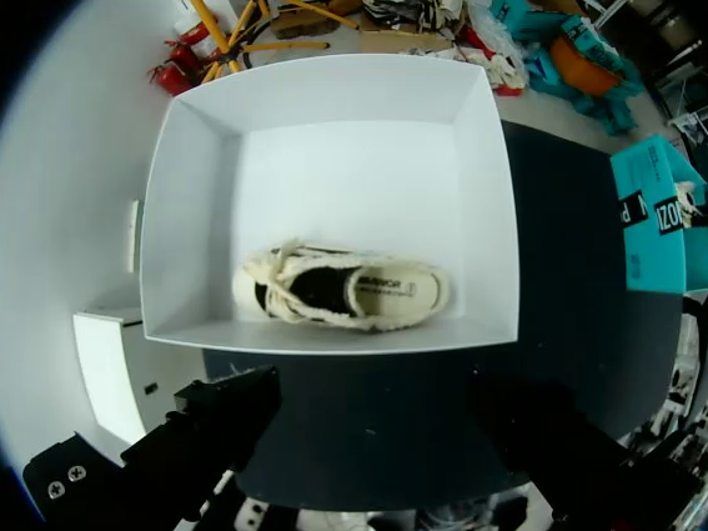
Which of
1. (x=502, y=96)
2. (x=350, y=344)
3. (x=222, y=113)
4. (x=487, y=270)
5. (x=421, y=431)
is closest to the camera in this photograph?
(x=350, y=344)

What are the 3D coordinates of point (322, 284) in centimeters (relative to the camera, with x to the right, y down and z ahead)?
(-3.3, 2.0, 28.0)

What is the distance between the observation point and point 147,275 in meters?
0.234

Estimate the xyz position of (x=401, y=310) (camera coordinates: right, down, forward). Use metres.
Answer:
(0.057, 0.054, 0.310)

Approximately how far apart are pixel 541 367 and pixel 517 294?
0.794 feet

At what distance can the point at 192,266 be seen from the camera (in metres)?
0.321

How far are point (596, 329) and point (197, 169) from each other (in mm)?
704

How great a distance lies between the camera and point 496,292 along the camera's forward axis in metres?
0.235

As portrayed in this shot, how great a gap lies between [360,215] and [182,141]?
0.891 feet

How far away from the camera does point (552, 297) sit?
323mm

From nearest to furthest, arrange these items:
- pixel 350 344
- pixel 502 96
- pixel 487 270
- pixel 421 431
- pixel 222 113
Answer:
pixel 350 344, pixel 487 270, pixel 222 113, pixel 421 431, pixel 502 96

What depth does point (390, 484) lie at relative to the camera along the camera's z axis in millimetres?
326

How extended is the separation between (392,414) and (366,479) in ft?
0.468

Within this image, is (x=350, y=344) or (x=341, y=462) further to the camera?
(x=341, y=462)

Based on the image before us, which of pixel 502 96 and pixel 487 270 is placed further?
pixel 502 96

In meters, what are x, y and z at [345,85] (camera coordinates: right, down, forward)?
(-0.015, -0.220, 0.269)

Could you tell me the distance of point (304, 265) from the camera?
269 mm

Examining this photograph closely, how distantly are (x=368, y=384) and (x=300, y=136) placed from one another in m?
0.370

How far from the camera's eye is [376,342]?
22.8 centimetres

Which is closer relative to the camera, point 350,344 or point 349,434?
point 350,344

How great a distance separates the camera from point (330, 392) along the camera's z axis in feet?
1.112

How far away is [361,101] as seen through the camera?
12.01 inches

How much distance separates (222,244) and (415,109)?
336 millimetres
